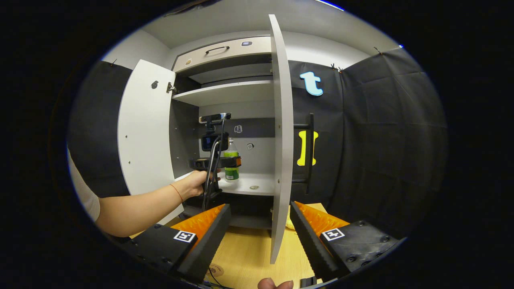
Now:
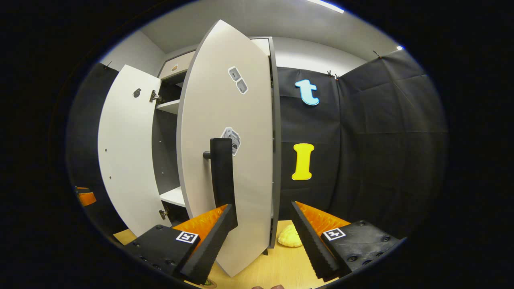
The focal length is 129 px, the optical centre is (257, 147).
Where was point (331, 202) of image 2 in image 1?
[334, 188]
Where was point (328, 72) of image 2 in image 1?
[332, 65]
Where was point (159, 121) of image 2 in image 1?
[175, 110]
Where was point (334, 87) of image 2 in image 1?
[337, 79]
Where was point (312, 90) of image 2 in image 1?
[316, 82]
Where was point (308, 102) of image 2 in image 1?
[312, 92]
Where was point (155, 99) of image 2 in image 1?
[171, 90]
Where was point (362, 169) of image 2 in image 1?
[363, 157]
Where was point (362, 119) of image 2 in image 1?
[363, 109]
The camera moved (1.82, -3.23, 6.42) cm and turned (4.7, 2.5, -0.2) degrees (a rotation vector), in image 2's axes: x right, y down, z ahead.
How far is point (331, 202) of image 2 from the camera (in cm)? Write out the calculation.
Same point in image 1: (334, 188)
Lens distortion: too large to triangulate
Depth ≈ 94.2 cm
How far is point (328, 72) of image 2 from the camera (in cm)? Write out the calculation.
Same point in image 1: (332, 65)
Lens distortion: too large to triangulate
Depth ≈ 93.0 cm
